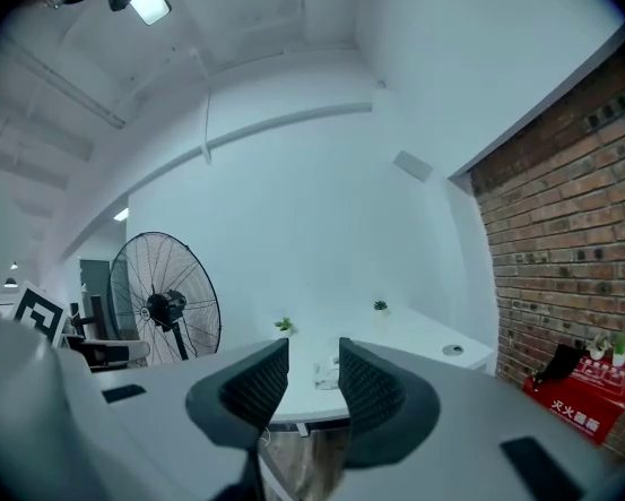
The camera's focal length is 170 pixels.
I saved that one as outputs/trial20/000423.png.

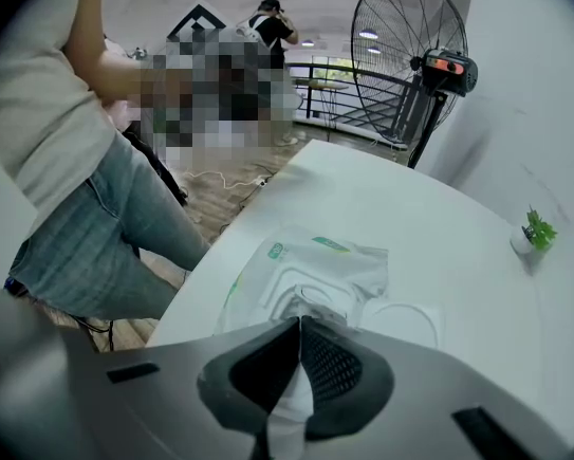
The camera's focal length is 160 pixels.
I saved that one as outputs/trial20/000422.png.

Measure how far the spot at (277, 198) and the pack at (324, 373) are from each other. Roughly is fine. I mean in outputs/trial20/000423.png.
Looks like 89 cm.
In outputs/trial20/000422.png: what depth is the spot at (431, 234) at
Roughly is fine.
17 cm.
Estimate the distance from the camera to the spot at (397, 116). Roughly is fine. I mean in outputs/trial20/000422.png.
I'd estimate 178 cm.
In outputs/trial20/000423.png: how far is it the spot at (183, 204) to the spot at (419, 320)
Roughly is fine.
Estimated: 158 cm.
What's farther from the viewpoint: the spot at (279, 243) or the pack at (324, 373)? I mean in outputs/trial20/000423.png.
The farther one is the spot at (279, 243).
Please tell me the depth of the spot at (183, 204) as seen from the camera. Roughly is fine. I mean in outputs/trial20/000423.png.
Close to 104 cm.
